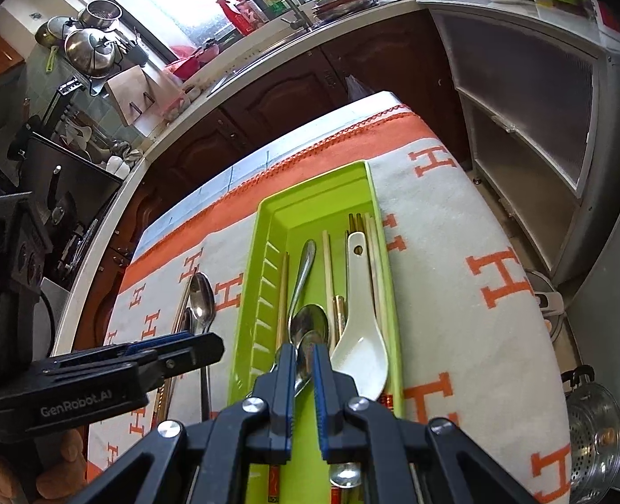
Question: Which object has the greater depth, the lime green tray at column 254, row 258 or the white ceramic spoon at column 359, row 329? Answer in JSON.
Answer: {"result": "lime green tray"}

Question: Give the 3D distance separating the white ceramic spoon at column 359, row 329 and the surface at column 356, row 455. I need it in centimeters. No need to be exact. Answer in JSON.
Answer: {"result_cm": 12}

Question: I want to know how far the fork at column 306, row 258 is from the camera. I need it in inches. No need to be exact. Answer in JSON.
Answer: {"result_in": 10}

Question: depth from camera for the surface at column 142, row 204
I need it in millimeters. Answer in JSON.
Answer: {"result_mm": 775}

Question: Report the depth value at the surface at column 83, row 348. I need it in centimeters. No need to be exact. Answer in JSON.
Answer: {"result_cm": 43}

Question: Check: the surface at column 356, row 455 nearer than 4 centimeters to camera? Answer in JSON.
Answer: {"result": false}

